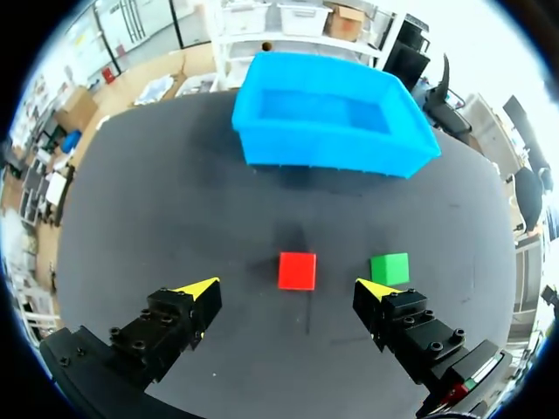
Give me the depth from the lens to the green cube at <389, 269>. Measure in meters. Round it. The depth of the green cube at <389, 269> is 0.15 m.
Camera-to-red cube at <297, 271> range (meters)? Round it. The red cube at <297, 271> sits 0.15 m from the camera.
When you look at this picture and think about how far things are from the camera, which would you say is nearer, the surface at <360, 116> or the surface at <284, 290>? Between the surface at <360, 116> and the surface at <284, 290>, the one more in the foreground is the surface at <284, 290>.
